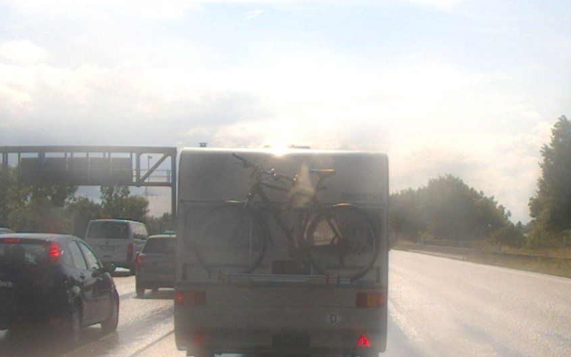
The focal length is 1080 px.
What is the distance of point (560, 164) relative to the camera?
2602 inches

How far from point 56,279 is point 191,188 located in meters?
4.06

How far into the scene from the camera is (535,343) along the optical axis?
15604mm

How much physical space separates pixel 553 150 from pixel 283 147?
57.6m

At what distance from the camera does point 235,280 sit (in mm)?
10371

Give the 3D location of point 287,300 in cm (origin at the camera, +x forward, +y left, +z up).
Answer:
(1059, -2, -113)

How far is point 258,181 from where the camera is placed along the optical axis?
34.5 feet

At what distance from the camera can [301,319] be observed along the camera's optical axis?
10.6 m

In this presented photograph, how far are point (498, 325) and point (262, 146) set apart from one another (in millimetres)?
8788

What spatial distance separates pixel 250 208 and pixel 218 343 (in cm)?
133

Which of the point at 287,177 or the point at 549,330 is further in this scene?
the point at 549,330

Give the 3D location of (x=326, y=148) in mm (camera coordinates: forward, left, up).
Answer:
(11123, -419, 286)

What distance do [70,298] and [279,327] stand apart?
473 centimetres

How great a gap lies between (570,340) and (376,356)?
626 cm

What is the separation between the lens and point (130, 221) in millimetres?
40479

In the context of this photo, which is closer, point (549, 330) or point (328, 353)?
point (328, 353)

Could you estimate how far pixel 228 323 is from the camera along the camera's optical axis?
417 inches

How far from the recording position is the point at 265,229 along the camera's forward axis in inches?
411

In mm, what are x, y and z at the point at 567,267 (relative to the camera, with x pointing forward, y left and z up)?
(46879, -12417, -3704)

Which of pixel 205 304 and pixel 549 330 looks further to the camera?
pixel 549 330

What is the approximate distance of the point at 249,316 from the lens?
34.9 ft
